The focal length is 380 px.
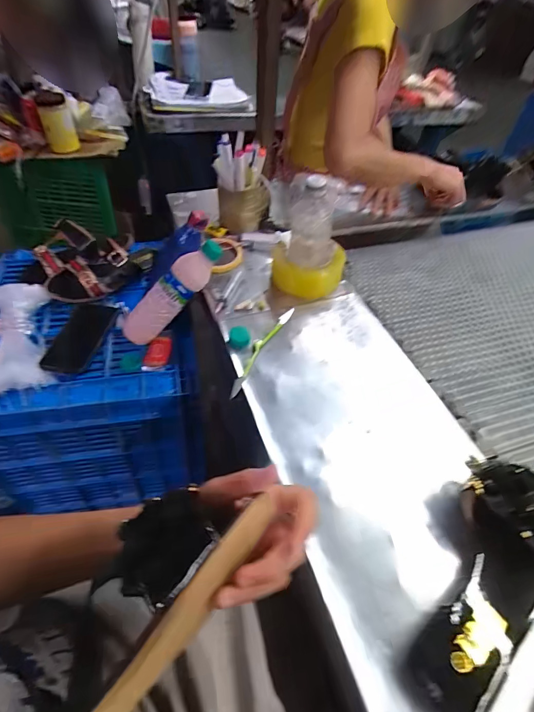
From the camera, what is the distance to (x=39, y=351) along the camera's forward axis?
63.9 cm

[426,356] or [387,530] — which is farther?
[426,356]

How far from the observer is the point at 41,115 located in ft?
3.542

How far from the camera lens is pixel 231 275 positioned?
0.653m

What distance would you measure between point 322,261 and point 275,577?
1.582 ft

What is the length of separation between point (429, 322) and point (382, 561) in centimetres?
42.1

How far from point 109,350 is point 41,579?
15.47 inches

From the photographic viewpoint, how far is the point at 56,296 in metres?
0.716

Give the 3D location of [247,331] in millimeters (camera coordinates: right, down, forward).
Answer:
(-29, -36, 564)

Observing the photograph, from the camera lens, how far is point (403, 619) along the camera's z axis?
34.7cm

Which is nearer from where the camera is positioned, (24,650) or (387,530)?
(24,650)

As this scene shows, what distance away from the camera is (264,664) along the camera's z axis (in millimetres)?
372

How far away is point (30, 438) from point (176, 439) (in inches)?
9.55

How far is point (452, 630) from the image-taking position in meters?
0.329

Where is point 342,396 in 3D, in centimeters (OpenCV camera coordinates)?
(10.1, 5.3, 50.5)

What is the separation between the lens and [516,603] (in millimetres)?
361

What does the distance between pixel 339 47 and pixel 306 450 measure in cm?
73.6

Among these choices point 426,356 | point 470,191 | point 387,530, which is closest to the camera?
point 387,530

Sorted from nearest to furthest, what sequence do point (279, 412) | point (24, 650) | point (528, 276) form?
1. point (24, 650)
2. point (279, 412)
3. point (528, 276)

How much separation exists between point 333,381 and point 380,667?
0.301 metres

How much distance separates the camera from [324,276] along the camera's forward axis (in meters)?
0.625

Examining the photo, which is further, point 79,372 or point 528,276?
point 528,276

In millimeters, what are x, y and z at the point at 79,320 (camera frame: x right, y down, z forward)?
(-355, -68, 707)
